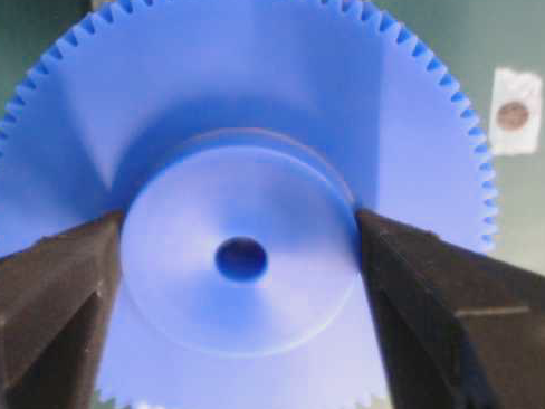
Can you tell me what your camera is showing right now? I see a close-up of a blue toothed gear with a raised round hub that has a hole in its centre, between two dark gripper fingers.
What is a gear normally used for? Transmitting rotation between machine parts
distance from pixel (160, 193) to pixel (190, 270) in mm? 18
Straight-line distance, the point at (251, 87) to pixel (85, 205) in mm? 48
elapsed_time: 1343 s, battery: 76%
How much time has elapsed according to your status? The elapsed time is 1343 s.
